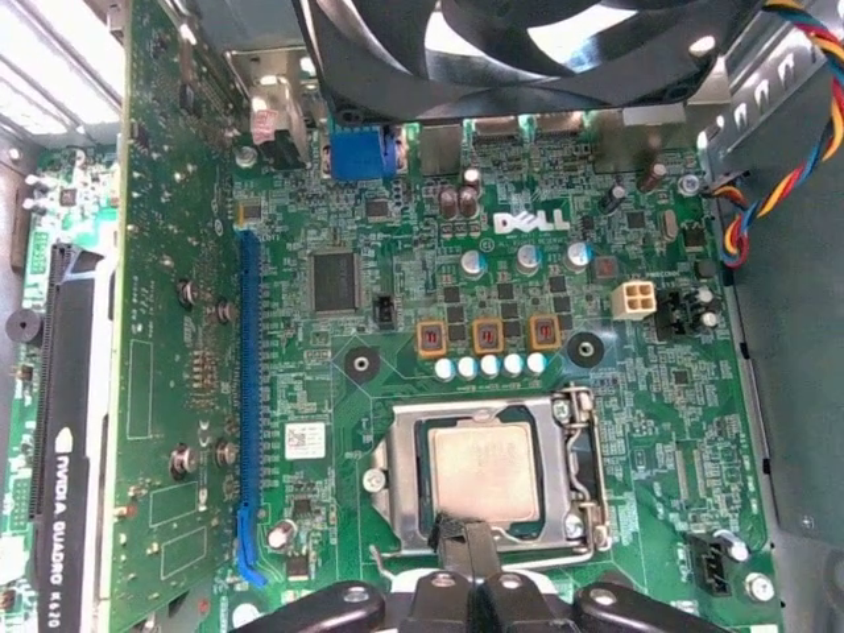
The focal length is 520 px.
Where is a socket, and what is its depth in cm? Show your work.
Location: (491, 479)
Edge pixels: (371, 494), (602, 470)
Apparent size = √((602 − 371)² + (494 − 470)²) = 232 px
Physical size ≈ 7.4 cm
Distance = focal length × physical size ÷ apparent size = 520 × 7.4 ÷ 232 = 16.6 cm
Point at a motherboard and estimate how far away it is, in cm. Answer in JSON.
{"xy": [397, 358], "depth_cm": 17.7}
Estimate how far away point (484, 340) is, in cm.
17.1
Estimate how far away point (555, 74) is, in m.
0.132
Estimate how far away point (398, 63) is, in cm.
12.6
